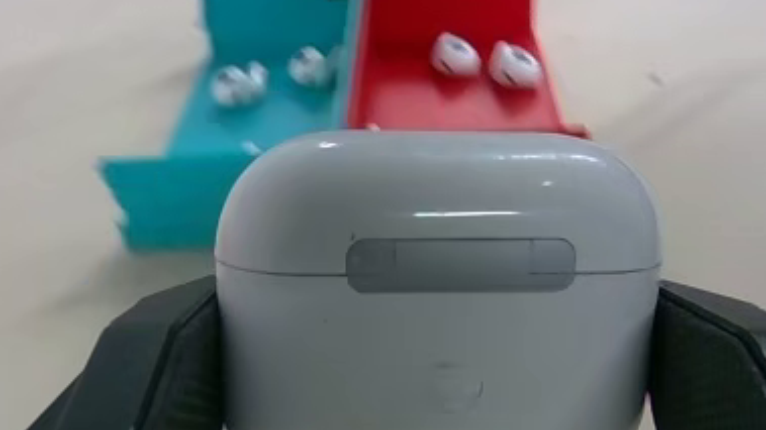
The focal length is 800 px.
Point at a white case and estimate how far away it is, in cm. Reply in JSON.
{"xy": [435, 297], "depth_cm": 8.8}
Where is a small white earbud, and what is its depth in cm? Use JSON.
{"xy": [512, 65], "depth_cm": 34.5}
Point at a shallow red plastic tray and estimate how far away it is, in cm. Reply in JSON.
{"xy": [475, 1], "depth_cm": 36.9}
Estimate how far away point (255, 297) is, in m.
0.089
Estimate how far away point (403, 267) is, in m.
0.087
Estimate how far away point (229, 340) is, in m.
0.093
